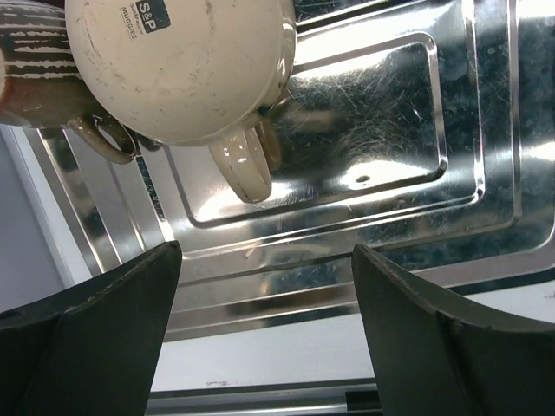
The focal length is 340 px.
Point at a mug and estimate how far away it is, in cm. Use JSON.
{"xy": [189, 73], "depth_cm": 13.1}
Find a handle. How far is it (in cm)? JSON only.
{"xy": [238, 153], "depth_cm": 16.3}
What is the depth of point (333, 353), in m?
0.28
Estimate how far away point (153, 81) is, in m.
0.13
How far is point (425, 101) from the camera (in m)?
0.21
